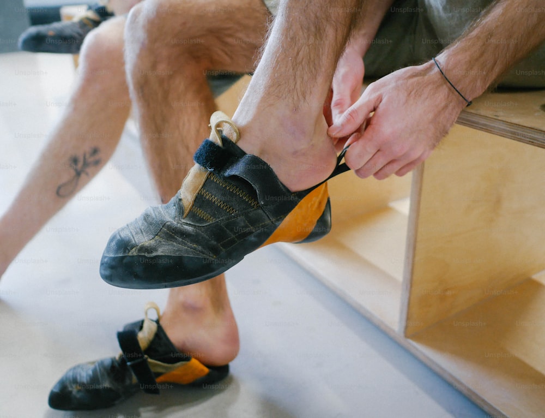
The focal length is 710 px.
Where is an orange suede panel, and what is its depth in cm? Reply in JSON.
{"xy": [301, 218], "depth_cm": 78.0}
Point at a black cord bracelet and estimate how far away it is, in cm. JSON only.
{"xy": [452, 84], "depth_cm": 74.1}
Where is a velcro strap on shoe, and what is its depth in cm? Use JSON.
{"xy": [137, 360], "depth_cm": 89.6}
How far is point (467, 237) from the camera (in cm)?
97.5
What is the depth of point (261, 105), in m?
0.721
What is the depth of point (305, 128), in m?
0.730
